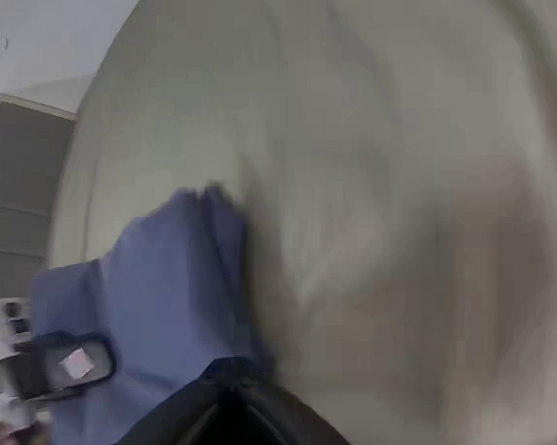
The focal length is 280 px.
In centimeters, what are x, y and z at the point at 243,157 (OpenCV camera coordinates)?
(-1.9, -3.7, 15.5)

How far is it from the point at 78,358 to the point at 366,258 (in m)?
0.196

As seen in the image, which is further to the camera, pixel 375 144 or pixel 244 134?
pixel 244 134

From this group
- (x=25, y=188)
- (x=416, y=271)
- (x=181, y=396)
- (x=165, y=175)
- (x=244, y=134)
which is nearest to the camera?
(x=181, y=396)

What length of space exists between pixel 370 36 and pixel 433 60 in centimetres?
3.6

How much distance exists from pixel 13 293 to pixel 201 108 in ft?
2.806

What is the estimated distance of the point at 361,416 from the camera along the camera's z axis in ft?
0.293

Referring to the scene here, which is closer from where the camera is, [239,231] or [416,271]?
[416,271]

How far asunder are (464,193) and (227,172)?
0.124m

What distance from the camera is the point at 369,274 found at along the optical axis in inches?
4.02

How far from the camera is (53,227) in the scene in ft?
2.166

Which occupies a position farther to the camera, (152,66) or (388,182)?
(152,66)

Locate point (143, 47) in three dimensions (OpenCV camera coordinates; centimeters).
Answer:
(-21.0, -30.1, 36.5)

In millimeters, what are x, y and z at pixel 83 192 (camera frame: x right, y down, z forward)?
(-342, -62, 404)

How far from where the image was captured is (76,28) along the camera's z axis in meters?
0.605

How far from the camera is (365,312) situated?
100mm

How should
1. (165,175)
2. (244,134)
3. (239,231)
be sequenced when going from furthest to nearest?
(165,175)
(244,134)
(239,231)

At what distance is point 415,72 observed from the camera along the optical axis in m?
0.100

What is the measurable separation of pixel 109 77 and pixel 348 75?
2.017 ft

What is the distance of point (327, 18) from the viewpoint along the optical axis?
0.132 meters

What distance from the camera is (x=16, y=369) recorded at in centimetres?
10.9

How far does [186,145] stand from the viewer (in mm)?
197
